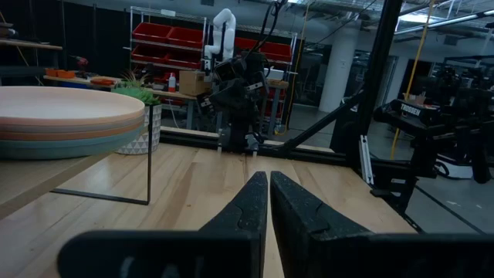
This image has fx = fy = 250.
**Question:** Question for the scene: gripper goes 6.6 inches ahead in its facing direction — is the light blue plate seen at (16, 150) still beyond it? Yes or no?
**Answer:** no

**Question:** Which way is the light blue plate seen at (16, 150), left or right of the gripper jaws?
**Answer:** left

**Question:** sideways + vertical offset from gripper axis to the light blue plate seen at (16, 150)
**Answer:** left: 8.5 inches, down: 1.0 inches

